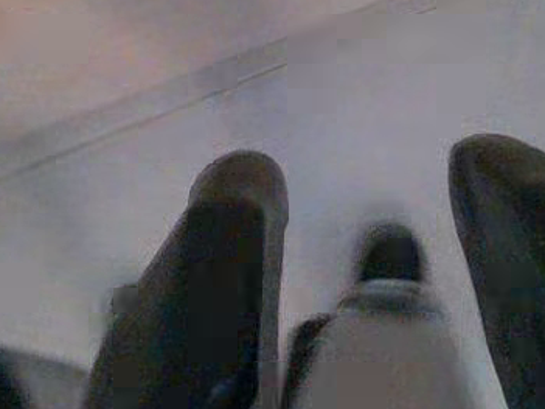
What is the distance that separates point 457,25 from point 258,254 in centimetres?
60.3

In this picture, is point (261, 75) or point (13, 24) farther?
point (261, 75)

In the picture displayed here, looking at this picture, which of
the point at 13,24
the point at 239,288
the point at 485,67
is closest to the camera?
the point at 239,288

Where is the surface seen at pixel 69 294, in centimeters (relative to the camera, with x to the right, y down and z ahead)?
(-22.1, 9.6, 69.1)

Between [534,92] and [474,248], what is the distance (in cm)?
57.4

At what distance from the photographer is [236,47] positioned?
0.616m

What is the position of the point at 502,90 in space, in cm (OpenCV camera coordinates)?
(23.0, -11.4, 60.9)

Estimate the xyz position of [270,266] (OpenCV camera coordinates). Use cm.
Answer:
(0.0, 0.7, 7.4)

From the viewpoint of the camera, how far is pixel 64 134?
0.686 m

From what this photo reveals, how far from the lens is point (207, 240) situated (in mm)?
72

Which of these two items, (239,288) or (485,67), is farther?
(485,67)

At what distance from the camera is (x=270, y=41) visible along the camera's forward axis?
634mm

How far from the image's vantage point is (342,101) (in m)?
0.635

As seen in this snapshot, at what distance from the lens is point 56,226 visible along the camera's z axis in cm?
69.1

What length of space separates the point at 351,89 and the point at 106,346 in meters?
0.590

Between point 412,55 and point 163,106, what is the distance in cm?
26.6

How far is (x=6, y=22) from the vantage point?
0.406 meters

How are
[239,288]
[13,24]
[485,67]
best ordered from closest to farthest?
[239,288] < [13,24] < [485,67]

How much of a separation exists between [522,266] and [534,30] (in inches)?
23.78

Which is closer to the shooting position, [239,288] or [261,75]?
[239,288]

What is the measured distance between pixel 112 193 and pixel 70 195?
0.154 ft

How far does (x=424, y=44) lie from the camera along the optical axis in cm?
61.9

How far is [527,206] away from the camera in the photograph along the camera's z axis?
74 mm
